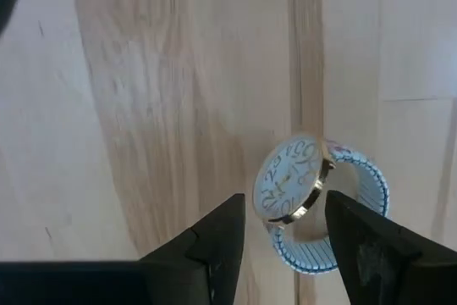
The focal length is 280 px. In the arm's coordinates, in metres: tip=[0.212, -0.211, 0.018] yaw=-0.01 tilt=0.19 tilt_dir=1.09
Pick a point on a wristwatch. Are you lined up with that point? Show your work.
Wristwatch: at (293, 183)
Spot straight below the gripper: (288, 202)
Gap right in the image ≈ 0.001 m
Gap up in the image ≈ 0.009 m
Image right, in the arm's axes = (cos(yaw), sin(yaw)) = (cos(-0.01), sin(-0.01)) = (1.000, -0.010)
Image up, in the arm's axes = (-sin(yaw), cos(yaw)) = (0.010, 1.000)
Move = gap right × image right + gap up × image up = 0.001 × (1.000, -0.010) + 0.009 × (0.010, 1.000) = (0.001, 0.009) m
Target = tip + move = (0.212, -0.211) + (0.001, 0.009) = (0.213, -0.202) m
Length of the move = √(0.001² + 0.009²) = 0.009 m
Lined up (within 0.02 m)? 0.009 < 0.02, so yes
